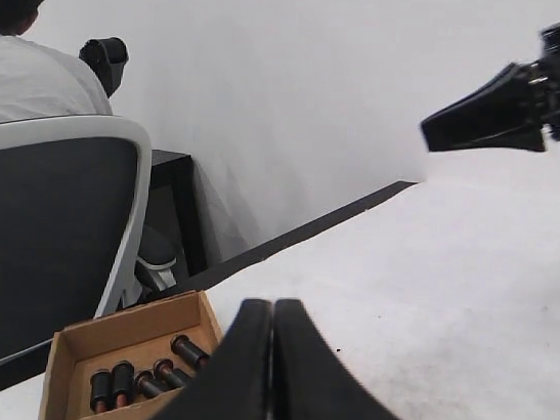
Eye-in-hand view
the point at (238, 87) z distance from camera (meters) = 1.24
the point at (156, 40) z distance from camera (meters) = 1.43
the point at (292, 198) z distance from camera (meters) = 1.24
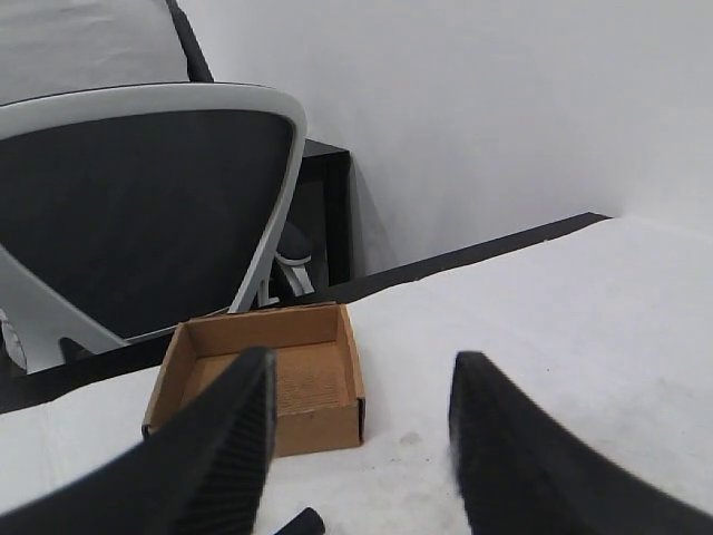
the point at (411, 55) z distance from camera (meters) = 1.18
the point at (140, 31) z distance from camera (meters) = 1.01
the point at (370, 297) z distance from camera (meters) = 0.64
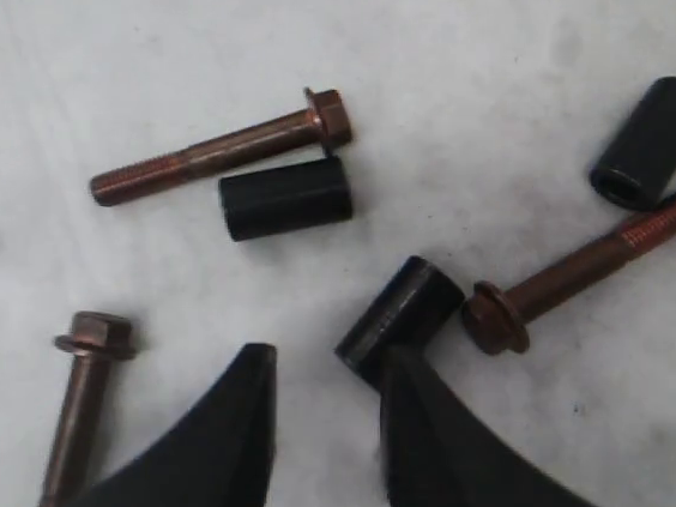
the point at (145, 128) z distance from camera (meters) = 0.17
the point at (623, 106) z distance from camera (meters) = 0.17
the point at (246, 462) z distance from camera (meters) = 0.09
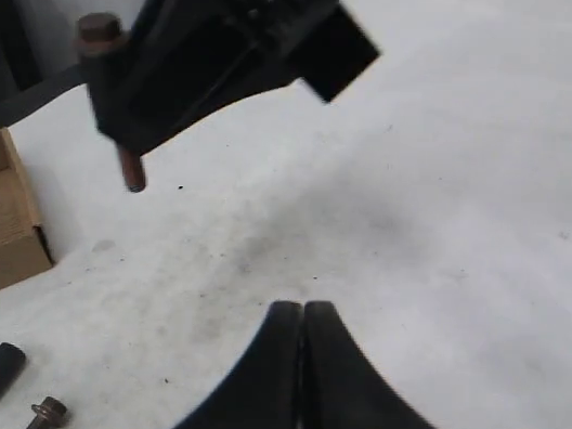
the point at (174, 265) z distance from camera (meters) = 0.39
the point at (519, 156) z distance from camera (meters) = 0.47
the point at (17, 367) z distance from camera (meters) = 0.33
